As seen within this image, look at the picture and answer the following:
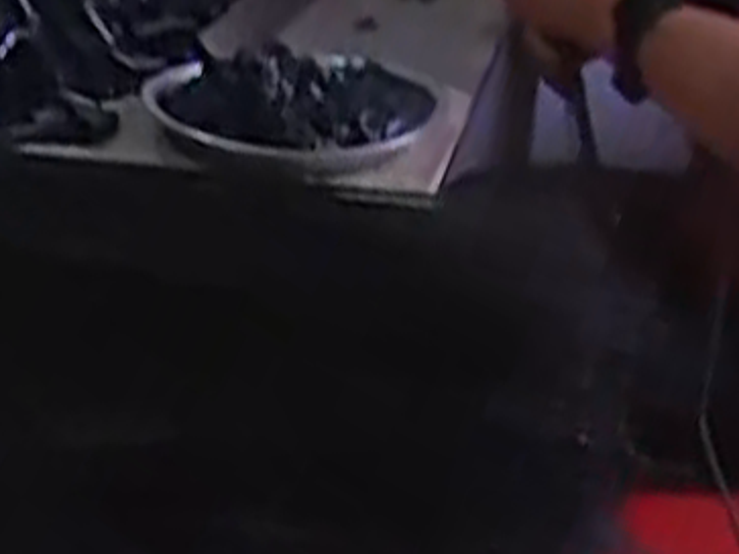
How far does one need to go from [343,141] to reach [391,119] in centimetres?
4.9

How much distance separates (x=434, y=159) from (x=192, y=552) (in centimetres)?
50.6

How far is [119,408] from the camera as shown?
486 mm

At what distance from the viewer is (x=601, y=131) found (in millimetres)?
1225

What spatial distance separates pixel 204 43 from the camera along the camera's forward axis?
3.486 feet

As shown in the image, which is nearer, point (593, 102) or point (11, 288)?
point (11, 288)

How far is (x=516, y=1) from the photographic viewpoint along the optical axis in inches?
46.07

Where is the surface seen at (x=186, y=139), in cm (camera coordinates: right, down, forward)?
(-11.0, -8.2, 87.2)

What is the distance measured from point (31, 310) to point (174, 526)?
88 millimetres

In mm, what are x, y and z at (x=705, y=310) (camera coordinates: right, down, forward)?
(246, 25, 1100)

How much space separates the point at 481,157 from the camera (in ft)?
5.00

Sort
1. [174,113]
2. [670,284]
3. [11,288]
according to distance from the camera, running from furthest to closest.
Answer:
[670,284]
[174,113]
[11,288]

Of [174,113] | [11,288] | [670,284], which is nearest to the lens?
[11,288]

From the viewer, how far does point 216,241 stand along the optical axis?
1.652 feet

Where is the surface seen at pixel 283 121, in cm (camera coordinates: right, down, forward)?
(-5.1, -9.2, 86.5)

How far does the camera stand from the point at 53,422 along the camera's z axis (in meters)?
0.49

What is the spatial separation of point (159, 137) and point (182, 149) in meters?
0.02

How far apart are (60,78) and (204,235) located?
48.9 centimetres

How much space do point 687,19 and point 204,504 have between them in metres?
0.57

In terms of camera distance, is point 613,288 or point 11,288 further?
point 613,288

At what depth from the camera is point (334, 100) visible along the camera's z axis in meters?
0.91

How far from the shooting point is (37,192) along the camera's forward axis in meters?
0.50

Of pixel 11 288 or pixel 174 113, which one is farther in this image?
pixel 174 113
